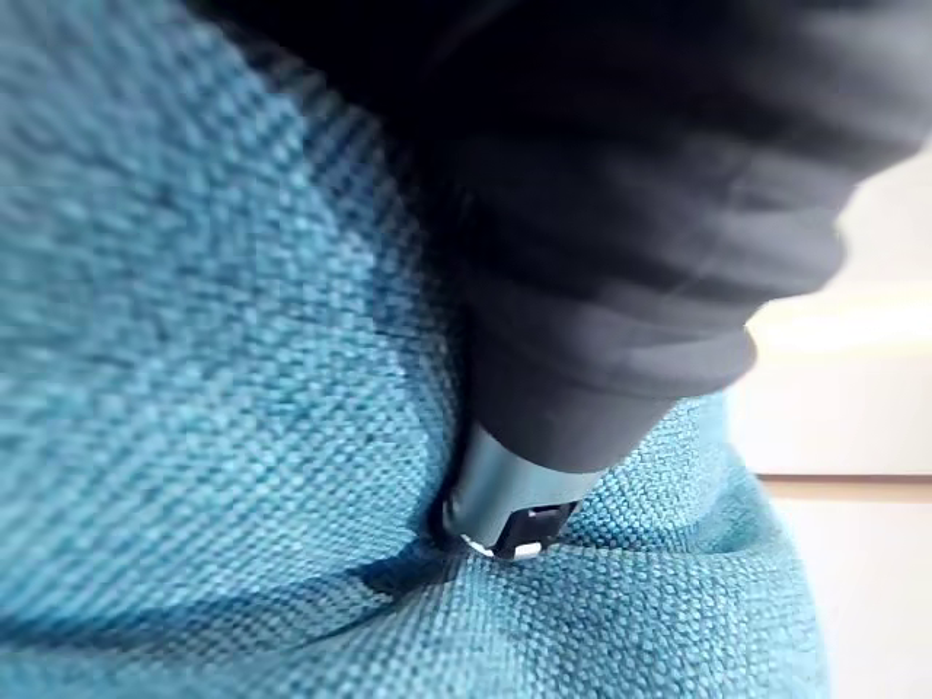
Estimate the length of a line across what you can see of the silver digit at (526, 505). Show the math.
True size ~ 2.2 cm
Endpoints: (456, 481), (566, 519)
Apparent size = sqrt((566 - 456)**2 + (519 - 481)**2) = 116 px
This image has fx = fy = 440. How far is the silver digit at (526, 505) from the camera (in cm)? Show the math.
Depth = focal length * true size / apparent size = 440 * 2.2 / 116 = 8.3 cm
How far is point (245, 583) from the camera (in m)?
0.076
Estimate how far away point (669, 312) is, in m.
0.069
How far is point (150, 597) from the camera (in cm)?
7.0
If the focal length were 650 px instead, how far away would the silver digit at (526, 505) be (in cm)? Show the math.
Depth = focal length * true size / apparent size = 650 * 2.2 / 116 = 12.3 cm
